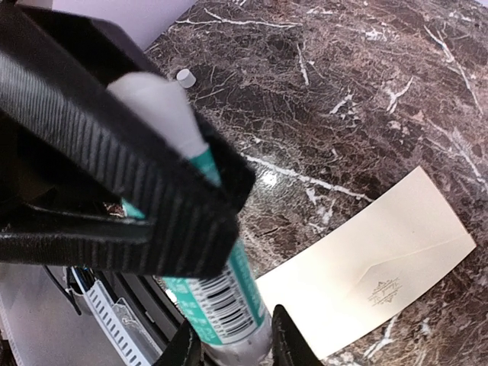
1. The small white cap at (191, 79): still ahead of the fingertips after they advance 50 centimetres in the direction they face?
no
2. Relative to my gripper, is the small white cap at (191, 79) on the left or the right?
Left!
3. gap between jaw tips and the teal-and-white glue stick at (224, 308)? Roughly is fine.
About 0.04 metres straight-line.
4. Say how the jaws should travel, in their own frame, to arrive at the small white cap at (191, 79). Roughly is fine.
You'd move 0.07 metres to the left, 0.07 metres up and 0.35 metres forward.
